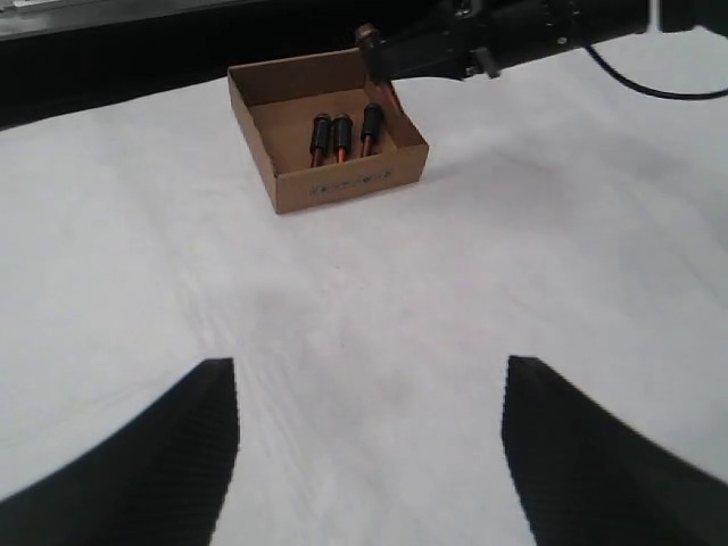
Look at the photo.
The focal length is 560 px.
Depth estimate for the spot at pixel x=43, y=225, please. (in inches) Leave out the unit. 19
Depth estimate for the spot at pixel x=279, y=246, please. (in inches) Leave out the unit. 20
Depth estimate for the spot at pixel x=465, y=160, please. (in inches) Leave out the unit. 23
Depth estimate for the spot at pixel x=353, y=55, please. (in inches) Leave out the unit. 23
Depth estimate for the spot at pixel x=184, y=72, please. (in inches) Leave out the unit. 25
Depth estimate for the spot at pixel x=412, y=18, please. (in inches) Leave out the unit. 28
